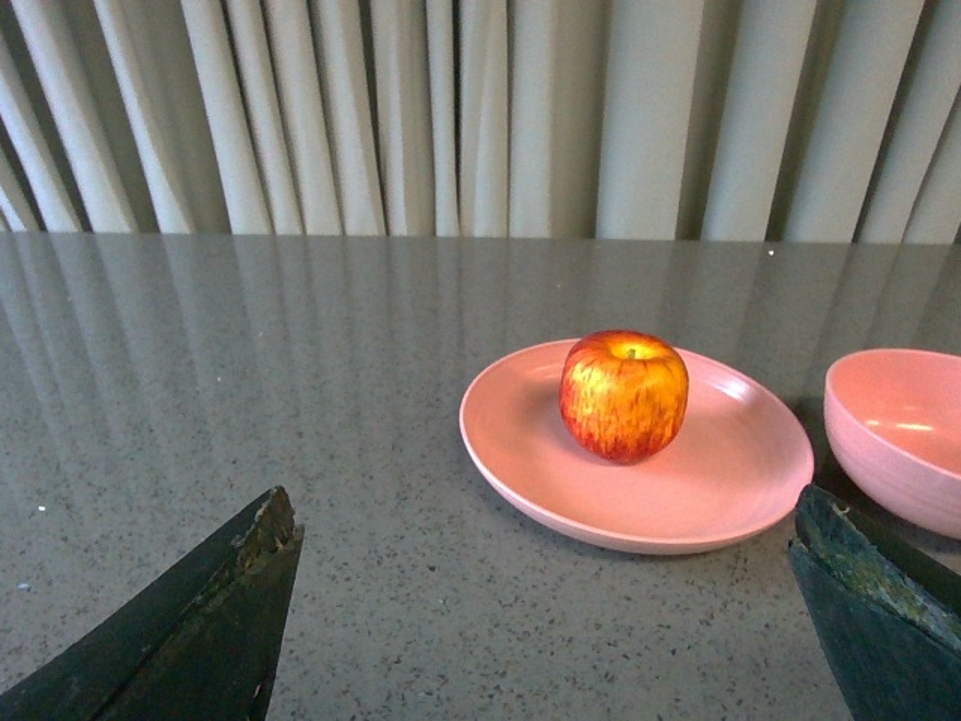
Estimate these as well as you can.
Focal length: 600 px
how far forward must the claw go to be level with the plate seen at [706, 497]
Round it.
The gripper's remaining advance to be level with the plate seen at [706, 497] is 16 cm.

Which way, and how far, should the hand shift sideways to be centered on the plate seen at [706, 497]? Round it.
Relative to the jaws, the side-to-side position of the plate seen at [706, 497] is 11 cm right.

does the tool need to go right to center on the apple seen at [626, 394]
yes

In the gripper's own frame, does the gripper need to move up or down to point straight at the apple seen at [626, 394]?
To aim directly at the apple seen at [626, 394], the end effector must shift, in its own frame, down.

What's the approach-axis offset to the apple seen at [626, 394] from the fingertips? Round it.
The approach depth from the fingertips to the apple seen at [626, 394] is about 18 cm.

